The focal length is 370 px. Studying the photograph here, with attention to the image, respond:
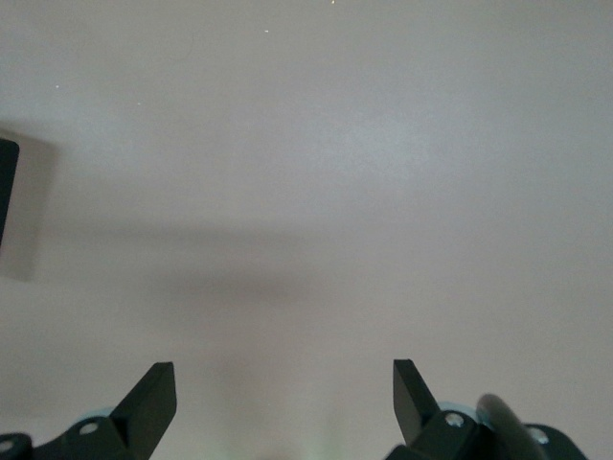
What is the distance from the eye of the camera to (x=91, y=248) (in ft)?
2.161

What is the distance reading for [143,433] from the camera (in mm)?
122

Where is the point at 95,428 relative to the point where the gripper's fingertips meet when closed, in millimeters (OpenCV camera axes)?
(-49, -4, -60)

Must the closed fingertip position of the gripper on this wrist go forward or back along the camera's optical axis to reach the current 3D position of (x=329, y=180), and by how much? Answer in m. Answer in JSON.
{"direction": "forward", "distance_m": 0.462}

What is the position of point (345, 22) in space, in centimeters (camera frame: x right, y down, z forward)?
(5.8, -33.5, 59.0)

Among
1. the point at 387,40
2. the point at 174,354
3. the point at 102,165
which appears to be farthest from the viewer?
the point at 174,354

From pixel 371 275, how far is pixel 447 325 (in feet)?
0.539

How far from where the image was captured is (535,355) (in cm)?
65.7

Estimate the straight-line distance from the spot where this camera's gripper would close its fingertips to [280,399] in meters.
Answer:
0.582

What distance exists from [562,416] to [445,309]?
30.1 centimetres

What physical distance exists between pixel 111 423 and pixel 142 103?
2.028 ft

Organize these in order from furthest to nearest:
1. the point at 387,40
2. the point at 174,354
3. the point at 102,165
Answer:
the point at 174,354 → the point at 102,165 → the point at 387,40

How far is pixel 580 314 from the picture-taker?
64.3 cm

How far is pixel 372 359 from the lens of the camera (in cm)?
66.9

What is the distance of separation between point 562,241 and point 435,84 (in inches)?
13.48

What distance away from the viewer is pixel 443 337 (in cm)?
65.8

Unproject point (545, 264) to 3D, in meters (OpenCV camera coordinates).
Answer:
(0.407, 0.058, 0.633)

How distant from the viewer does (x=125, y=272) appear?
0.663 m

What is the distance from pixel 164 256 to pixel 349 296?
0.335 m

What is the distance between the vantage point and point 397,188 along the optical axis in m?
0.624

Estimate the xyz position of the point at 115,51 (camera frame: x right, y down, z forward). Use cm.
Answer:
(-32.1, -29.9, 60.9)

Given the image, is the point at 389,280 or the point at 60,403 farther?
the point at 60,403

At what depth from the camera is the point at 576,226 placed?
622mm

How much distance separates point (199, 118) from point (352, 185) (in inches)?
11.04

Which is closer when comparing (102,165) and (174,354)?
(102,165)

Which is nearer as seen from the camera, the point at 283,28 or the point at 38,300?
the point at 283,28

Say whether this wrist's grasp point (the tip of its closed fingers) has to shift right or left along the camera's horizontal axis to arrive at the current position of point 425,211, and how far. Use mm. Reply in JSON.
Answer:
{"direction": "right", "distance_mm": 209}
